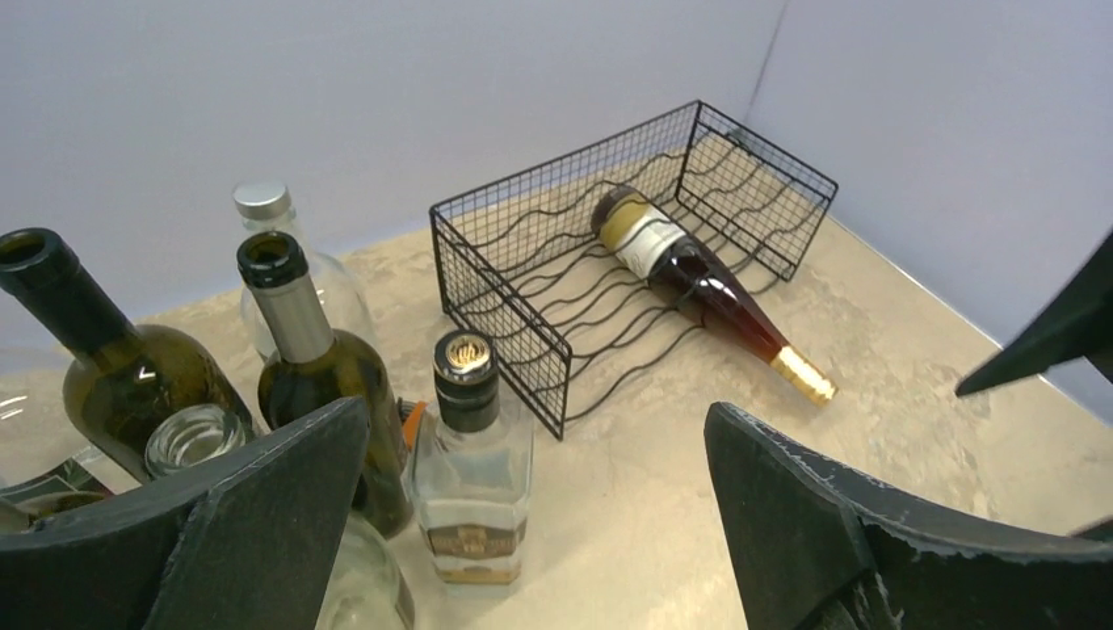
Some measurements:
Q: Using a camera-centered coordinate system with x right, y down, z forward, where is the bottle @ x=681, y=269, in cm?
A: (12.6, -5.0, 60.3)
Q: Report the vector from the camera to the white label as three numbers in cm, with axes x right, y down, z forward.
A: (10.0, -9.1, 61.6)
